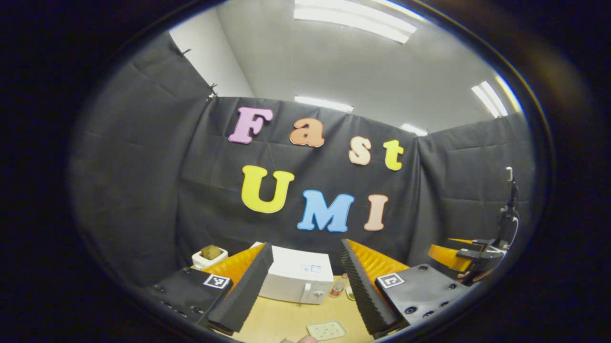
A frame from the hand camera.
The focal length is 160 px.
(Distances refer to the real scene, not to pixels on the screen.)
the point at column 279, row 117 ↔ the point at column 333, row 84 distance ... 180.6 cm
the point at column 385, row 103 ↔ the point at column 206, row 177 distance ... 300.5 cm
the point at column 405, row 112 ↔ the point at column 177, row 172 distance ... 349.0 cm
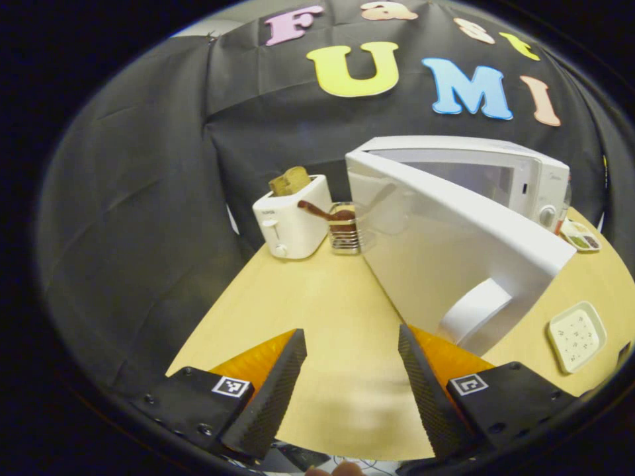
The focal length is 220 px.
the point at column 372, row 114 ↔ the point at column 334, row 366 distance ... 83.1 cm
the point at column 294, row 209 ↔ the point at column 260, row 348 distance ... 38.7 cm
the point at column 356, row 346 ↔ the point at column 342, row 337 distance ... 3.1 cm
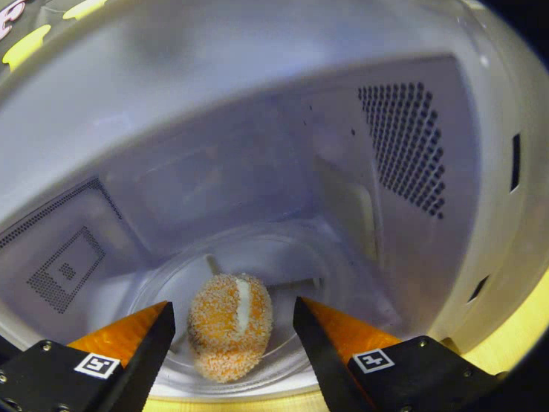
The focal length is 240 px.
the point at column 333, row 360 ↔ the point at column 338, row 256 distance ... 14.4 cm
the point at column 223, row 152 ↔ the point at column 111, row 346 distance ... 26.3 cm
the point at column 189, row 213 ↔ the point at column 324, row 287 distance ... 21.3 cm
